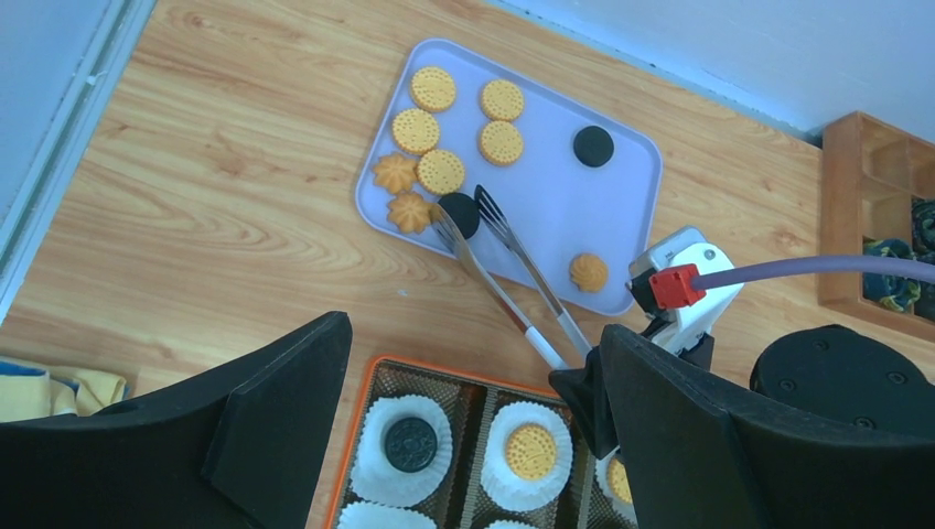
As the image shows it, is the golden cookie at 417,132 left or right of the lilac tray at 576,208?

Left.

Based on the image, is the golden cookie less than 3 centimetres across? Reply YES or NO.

NO.

